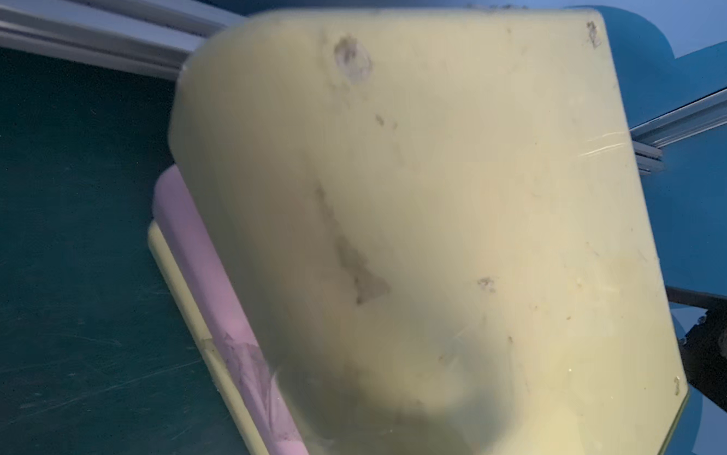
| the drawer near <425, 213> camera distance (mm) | 99 |
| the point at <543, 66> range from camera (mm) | 137 |
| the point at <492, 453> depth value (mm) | 100 |
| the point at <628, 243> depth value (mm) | 165 |
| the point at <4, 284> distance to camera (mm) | 233 |
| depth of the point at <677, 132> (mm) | 519 |
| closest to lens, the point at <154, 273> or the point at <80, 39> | point at <80, 39> |
